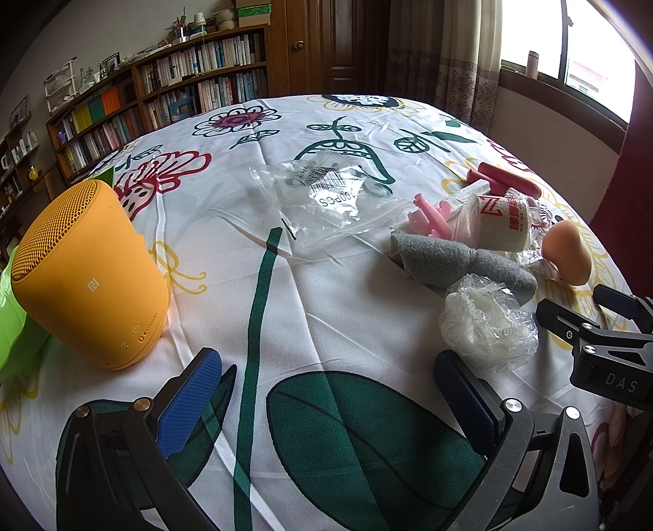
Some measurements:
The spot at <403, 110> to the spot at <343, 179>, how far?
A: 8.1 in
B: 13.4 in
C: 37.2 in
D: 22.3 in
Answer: B
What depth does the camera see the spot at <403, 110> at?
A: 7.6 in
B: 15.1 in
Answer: B
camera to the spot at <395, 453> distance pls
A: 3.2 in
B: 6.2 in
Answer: A
